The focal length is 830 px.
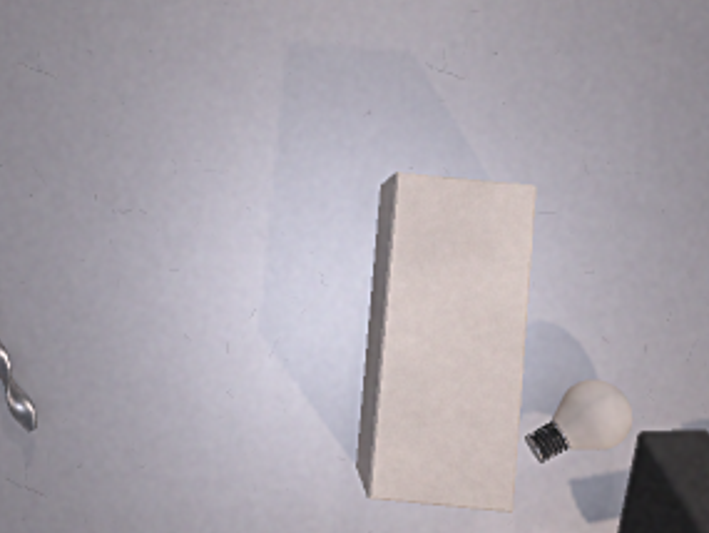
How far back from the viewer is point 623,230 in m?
0.34

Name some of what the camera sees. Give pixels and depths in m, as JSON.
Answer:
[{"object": "block", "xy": [446, 342], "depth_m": 0.287}, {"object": "bulb", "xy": [583, 422], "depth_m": 0.315}]

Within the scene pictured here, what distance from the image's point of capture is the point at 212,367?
0.33m

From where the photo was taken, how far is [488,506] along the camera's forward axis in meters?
0.29

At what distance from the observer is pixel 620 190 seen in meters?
0.34

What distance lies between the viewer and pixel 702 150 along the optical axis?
344mm
